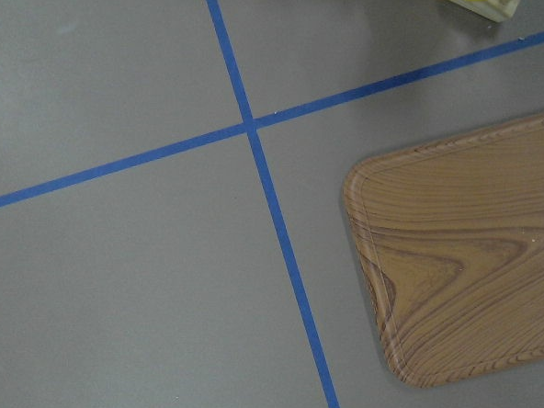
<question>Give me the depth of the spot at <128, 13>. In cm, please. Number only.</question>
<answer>41.4</answer>
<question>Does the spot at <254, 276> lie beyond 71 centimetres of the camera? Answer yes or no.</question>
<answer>no</answer>
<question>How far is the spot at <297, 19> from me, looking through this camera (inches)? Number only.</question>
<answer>16.1</answer>
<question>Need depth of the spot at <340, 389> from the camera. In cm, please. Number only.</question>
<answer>41.1</answer>
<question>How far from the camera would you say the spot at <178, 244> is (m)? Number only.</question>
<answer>0.415</answer>
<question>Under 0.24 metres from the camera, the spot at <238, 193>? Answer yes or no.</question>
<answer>no</answer>
